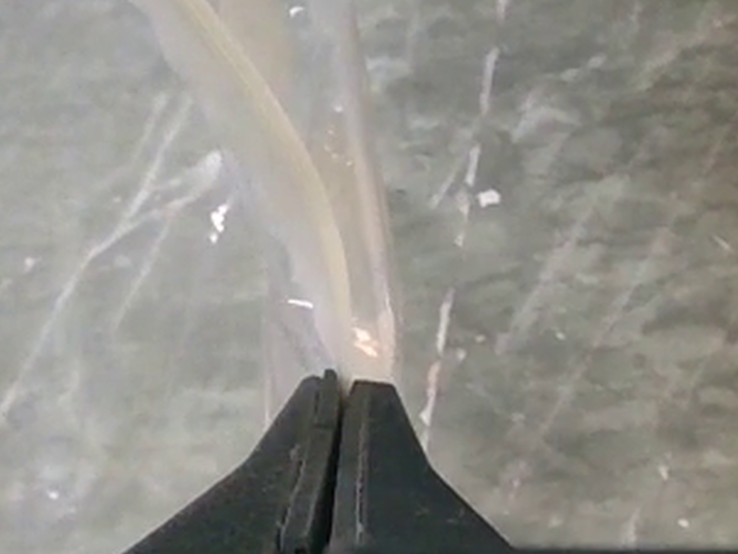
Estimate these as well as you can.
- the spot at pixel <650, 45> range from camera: 40 cm
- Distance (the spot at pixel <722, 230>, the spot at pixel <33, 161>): 30 cm
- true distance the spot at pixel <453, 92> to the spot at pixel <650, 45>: 8 cm
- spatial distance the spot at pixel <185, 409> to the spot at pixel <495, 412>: 12 cm
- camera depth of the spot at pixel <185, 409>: 42 cm
